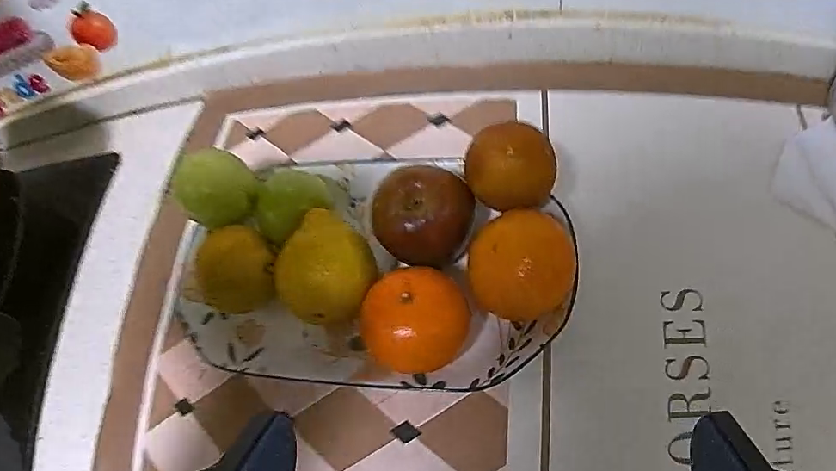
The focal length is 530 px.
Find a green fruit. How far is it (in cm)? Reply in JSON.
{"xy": [215, 188], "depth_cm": 31.6}
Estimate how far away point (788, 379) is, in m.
0.301
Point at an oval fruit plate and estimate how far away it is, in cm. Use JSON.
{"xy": [262, 343], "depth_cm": 32.9}
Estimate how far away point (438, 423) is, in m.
0.310
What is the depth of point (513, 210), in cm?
30.1
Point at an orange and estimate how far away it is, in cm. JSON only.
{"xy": [520, 265], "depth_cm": 28.4}
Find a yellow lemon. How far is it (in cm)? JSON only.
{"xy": [324, 273], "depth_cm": 29.0}
